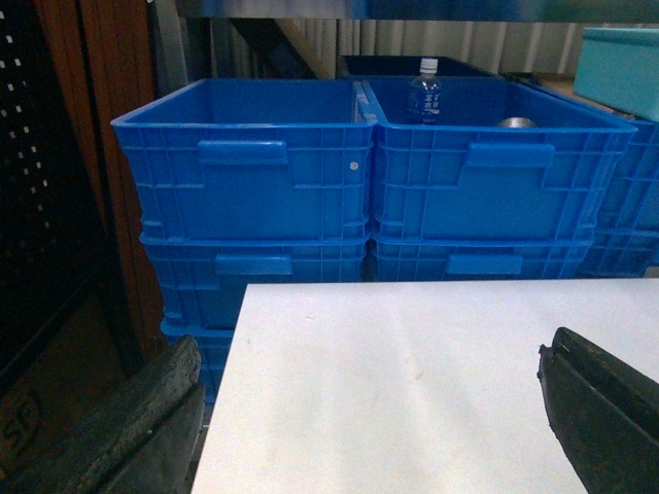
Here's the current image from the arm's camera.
Which of the brown panel at (94,154) or pixel (126,406) is the shorter distance from the camera?
Answer: pixel (126,406)
Which of pixel (127,434) or pixel (368,172) is the shorter distance from the camera?
Answer: pixel (127,434)
Which of pixel (596,241) or pixel (474,356) is the shorter distance from the camera?
Answer: pixel (474,356)
Tell me the distance from the viewpoint to pixel (21,100). Answer in millimeters. Digits only.
Answer: 751
How far is pixel (474,356) from the brown panel at (94,154) (millimeters)? Digits only.
Answer: 862
Find out if pixel (35,410) is farther than 2000 millimeters from the camera
Answer yes or no.
Answer: no
In the actual world, pixel (596,241) is how far from pixel (21,100) (millimeters)? Digits only.
Answer: 1004
How far do you reckon pixel (127,434) is from pixel (368,172) (millimeters)? Digits only.
Answer: 491
